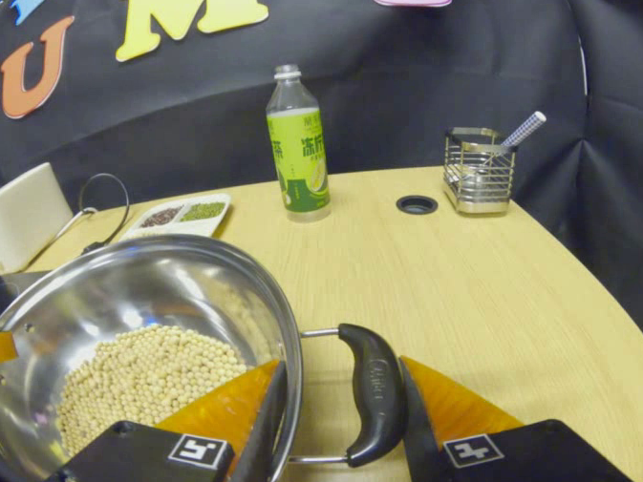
From point <230, 178> to the round wooden table at <485, 298> it is fifty-eight centimetres.
The camera sees point <257, 181> at a depth of sixty-five centimetres.
In this photo, of the round wooden table at <485, 298> and the green tea bottle at <298, 144>, the more distant one is the green tea bottle.
The estimated depth of point <230, 178> from the camera is sixty-five centimetres.
The camera is separated from point <460, 90> by fifty-three centimetres.
In this image, point <203, 164> is behind point <586, 312> by roughly forty-four centimetres.
Point <274, 331> lies at roughly seventeen centimetres from the camera.
